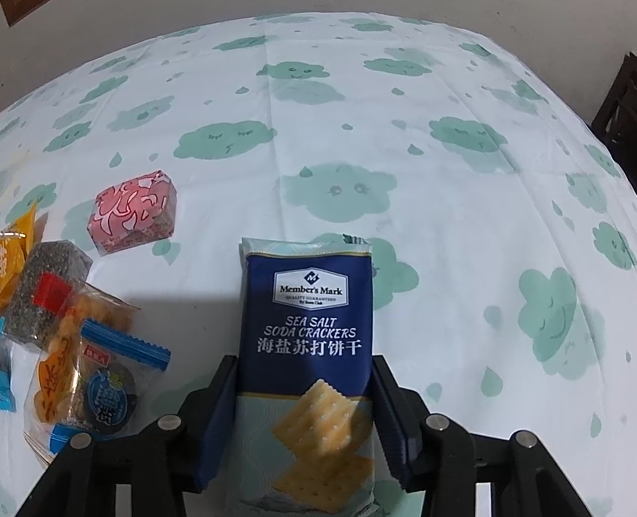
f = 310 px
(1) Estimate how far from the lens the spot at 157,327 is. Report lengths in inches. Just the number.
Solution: 5
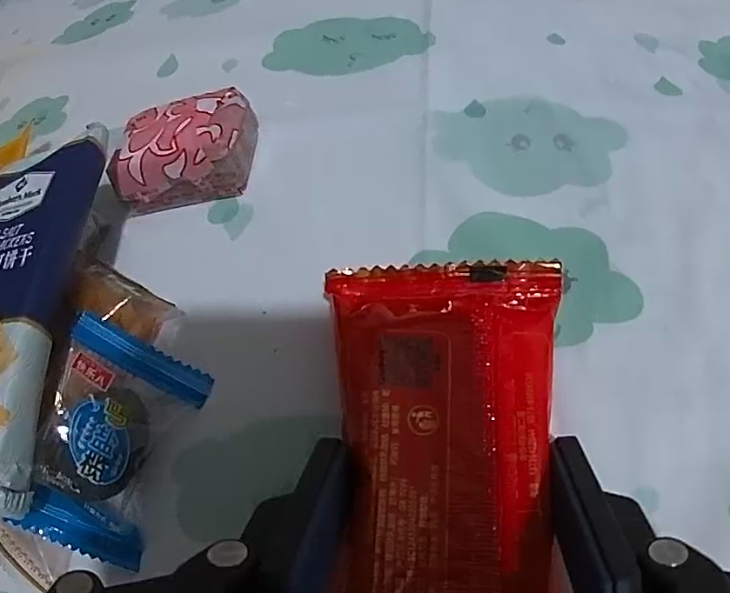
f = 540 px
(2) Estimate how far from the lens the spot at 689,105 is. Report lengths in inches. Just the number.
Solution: 6
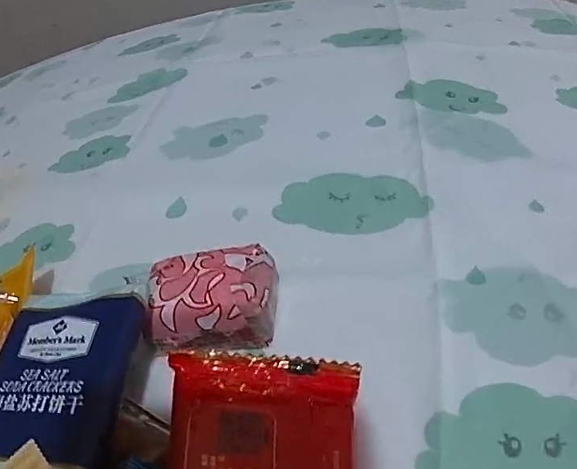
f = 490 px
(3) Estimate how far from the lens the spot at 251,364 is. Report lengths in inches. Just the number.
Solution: 5
